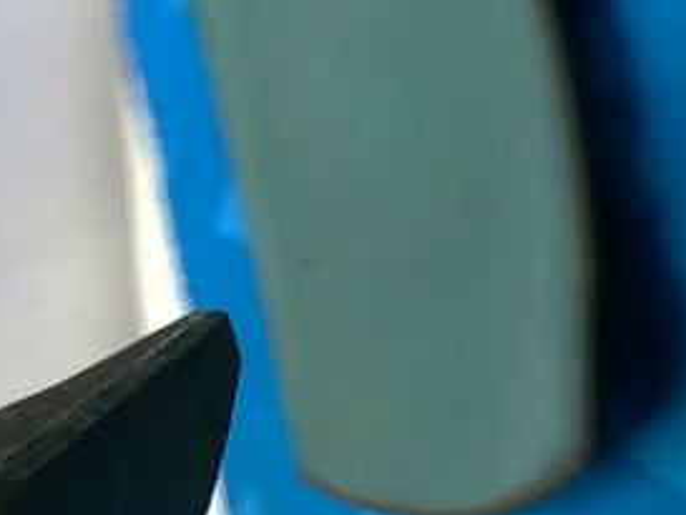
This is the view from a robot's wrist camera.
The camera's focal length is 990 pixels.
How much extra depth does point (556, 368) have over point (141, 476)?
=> Around 0.052 meters
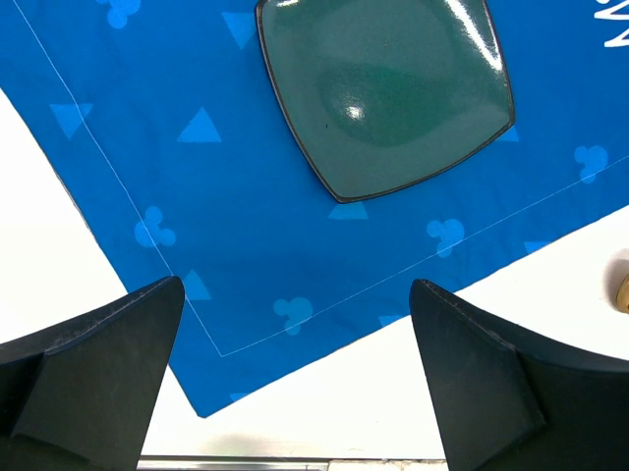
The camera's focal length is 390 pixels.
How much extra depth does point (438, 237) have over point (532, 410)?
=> Around 0.280 meters
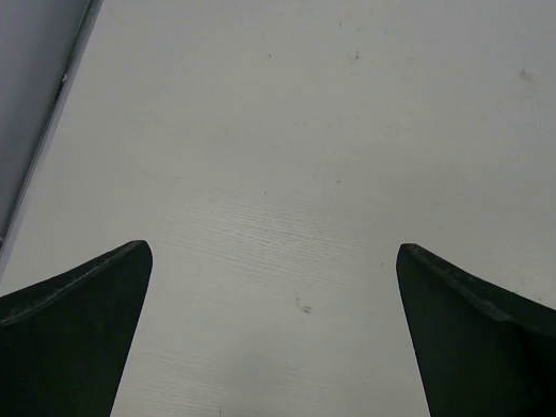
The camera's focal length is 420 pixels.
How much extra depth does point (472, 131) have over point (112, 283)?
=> Around 0.310 meters
